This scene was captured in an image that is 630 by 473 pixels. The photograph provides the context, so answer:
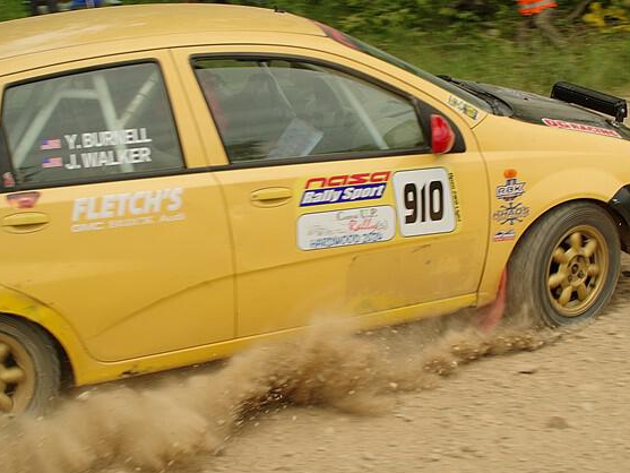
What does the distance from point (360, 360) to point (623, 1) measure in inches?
284

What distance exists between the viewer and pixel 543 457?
183 inches

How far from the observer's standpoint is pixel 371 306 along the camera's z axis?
527 cm

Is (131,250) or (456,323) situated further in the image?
(456,323)

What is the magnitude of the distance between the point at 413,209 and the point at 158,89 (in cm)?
129

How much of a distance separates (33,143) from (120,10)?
1.10m

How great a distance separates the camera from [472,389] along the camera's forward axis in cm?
527

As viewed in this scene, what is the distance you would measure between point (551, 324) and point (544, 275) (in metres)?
0.27

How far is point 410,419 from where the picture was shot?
199 inches

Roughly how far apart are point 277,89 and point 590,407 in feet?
6.55

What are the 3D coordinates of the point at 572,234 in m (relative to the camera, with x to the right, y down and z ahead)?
(1.29, -0.01, 5.65)

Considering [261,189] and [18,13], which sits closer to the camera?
[261,189]

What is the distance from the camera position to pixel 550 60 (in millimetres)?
10107

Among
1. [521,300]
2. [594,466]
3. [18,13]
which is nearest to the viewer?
[594,466]

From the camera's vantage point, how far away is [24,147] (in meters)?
4.66

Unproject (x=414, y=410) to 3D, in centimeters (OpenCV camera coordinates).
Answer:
(45, 79, 513)

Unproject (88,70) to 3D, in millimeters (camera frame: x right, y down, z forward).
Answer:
(-970, -710, 4783)

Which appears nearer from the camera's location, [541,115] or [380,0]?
[541,115]

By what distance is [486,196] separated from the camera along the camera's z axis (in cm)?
536

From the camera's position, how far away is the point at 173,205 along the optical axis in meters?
4.77

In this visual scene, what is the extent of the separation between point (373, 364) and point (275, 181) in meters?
1.01

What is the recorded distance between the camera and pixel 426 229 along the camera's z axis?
5.25m

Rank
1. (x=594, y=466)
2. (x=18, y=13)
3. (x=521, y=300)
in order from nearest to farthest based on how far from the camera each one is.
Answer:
(x=594, y=466) < (x=521, y=300) < (x=18, y=13)
